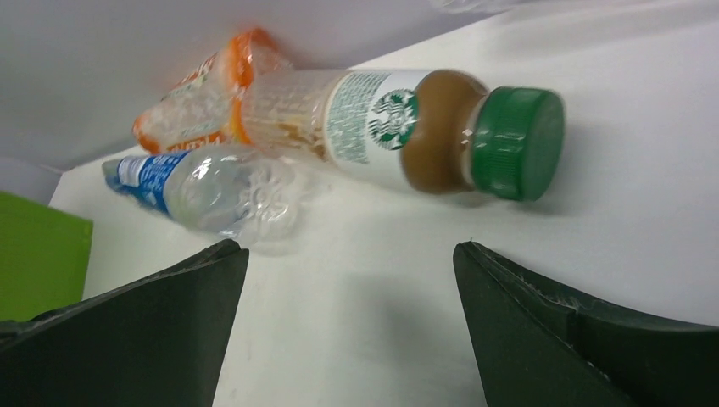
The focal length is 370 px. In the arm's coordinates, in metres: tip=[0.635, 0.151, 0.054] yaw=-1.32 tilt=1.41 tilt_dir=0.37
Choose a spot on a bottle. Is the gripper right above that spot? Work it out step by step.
Bottle: at (427, 135)
Going straight down, the gripper lands at: (395, 270)
Error right in the image ≈ 0.044 m
Error up in the image ≈ 0.029 m
Image right, in the arm's axes = (cos(yaw), sin(yaw)) = (cos(-1.32), sin(-1.32)) = (0.248, -0.969)
Image up, in the arm's axes = (-sin(yaw), cos(yaw)) = (0.969, 0.248)
Move = error right · image right + error up · image up = 0.044 · (0.248, -0.969) + 0.029 · (0.969, 0.248) = (0.039, -0.035) m
Target = tip + move = (0.635, 0.151) + (0.039, -0.035) = (0.674, 0.116) m
Length of the move = √(0.039² + (-0.035)²) = 0.052 m
Lined up (within 0.02 m)? 0.052 ≥ 0.02, so no
